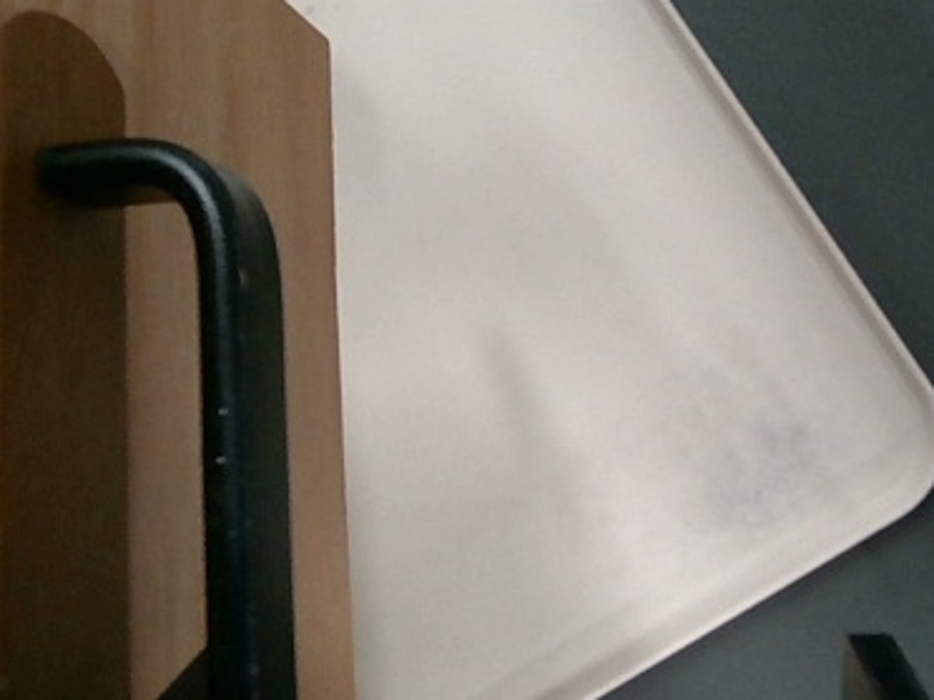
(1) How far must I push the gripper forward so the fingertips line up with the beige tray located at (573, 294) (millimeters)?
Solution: 244 mm
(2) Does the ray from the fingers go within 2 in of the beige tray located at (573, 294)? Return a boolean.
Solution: true
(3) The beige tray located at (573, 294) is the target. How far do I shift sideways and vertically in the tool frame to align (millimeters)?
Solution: 5 mm to the left and 32 mm up
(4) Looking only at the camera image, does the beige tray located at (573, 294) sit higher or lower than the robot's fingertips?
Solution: higher
